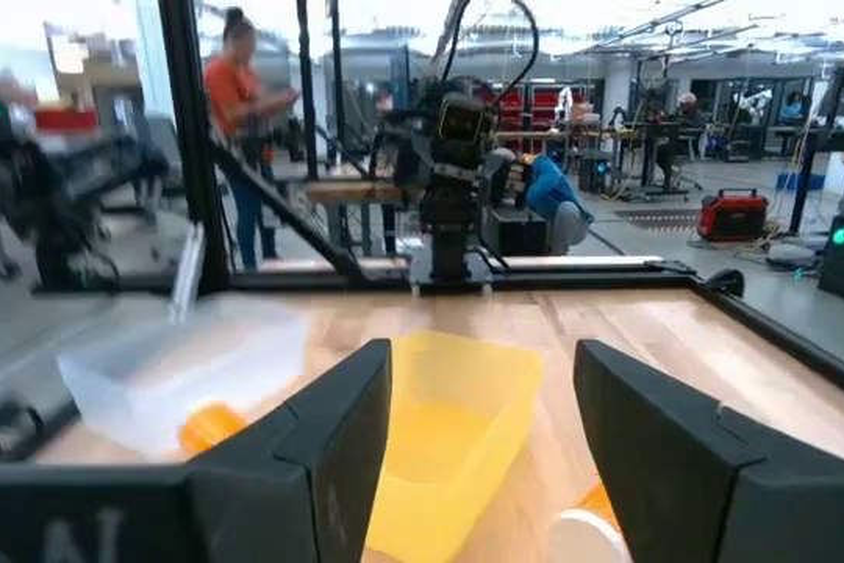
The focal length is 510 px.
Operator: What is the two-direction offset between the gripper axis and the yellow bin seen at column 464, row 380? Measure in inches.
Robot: right: 0.6; down: 7.3
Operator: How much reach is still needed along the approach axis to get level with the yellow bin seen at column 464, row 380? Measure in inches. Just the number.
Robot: 11.7
